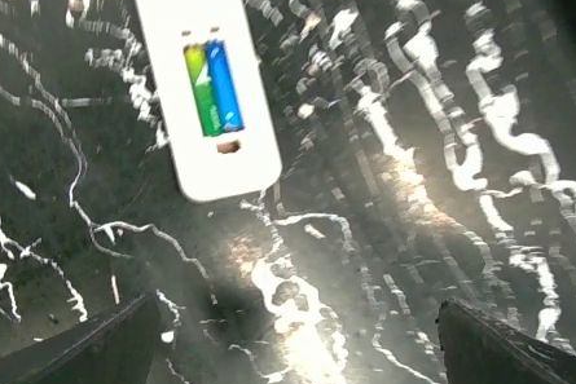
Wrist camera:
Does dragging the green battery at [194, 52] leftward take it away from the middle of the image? yes
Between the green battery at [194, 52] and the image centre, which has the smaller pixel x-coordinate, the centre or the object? the object
